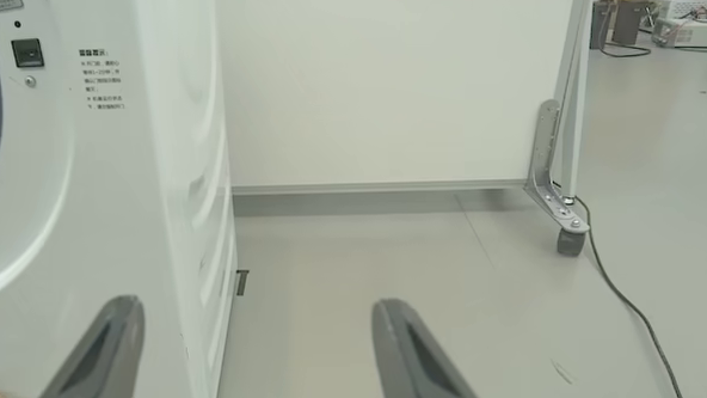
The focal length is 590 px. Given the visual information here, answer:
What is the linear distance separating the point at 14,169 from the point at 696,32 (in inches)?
110.95

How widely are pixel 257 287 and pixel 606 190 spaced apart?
82.7 cm

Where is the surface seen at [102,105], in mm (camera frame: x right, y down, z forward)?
(-192, -74, 441)

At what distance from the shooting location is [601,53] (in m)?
2.72

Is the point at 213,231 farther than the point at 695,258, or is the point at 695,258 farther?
the point at 695,258

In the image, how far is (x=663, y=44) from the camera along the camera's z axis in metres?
2.80

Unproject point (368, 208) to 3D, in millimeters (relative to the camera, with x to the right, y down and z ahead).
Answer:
(26, 21, 1298)

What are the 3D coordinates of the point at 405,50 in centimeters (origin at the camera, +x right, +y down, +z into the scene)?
(7.9, -24.9, 110.0)

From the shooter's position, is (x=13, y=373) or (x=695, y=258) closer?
(x=13, y=373)

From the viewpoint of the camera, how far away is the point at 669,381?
32.37 inches

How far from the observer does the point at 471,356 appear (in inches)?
33.39

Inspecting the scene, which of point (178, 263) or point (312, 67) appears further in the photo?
point (312, 67)

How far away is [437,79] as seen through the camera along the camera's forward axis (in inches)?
44.48

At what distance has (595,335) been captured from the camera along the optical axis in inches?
35.87

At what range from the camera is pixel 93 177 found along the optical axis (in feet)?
1.51

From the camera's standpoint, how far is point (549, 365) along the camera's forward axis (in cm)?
84.1

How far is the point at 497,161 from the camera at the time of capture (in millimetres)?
1212

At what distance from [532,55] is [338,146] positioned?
1.170 feet

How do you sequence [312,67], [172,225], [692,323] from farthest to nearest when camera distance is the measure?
[312,67]
[692,323]
[172,225]

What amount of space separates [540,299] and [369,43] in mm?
512

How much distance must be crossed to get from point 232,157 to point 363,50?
0.30m

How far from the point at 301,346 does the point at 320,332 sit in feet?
0.14

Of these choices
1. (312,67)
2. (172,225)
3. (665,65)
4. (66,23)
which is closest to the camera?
(66,23)
